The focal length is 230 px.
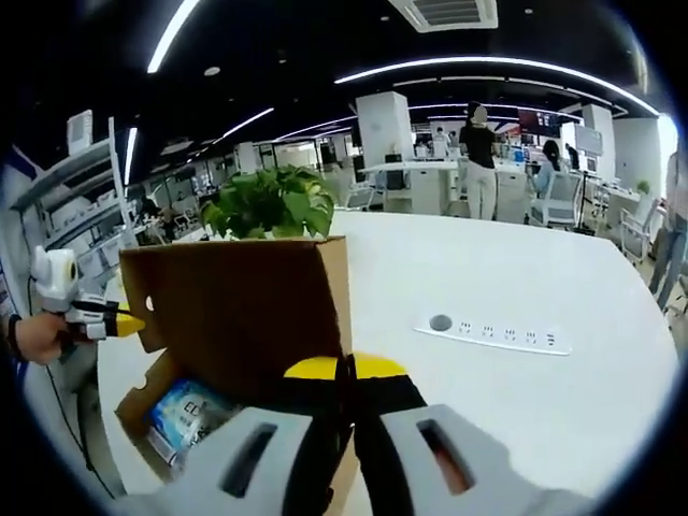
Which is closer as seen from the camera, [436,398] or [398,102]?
[436,398]

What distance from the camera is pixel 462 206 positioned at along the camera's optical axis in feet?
8.945

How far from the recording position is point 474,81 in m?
3.074

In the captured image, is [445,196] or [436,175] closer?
[436,175]

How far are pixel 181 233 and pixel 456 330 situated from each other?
5.425 m

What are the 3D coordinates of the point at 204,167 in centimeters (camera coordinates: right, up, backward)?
(-361.0, 223.7, -471.6)

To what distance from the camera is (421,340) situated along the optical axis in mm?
323

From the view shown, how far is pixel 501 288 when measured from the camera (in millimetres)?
383

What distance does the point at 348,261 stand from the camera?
1.967ft

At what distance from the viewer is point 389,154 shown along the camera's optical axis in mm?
4832

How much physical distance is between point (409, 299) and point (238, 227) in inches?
16.34

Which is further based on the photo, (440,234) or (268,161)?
(268,161)

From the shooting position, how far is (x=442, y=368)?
0.267m

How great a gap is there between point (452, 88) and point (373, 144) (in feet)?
8.120

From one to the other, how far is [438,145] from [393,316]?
498.8 centimetres

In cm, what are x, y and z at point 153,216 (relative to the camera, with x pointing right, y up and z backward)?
(-423.3, 82.4, -361.5)

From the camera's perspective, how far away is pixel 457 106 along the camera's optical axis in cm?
431.1

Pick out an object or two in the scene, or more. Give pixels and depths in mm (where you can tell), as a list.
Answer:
- blue packet (185, 414)
- white power strip (496, 333): 291 mm
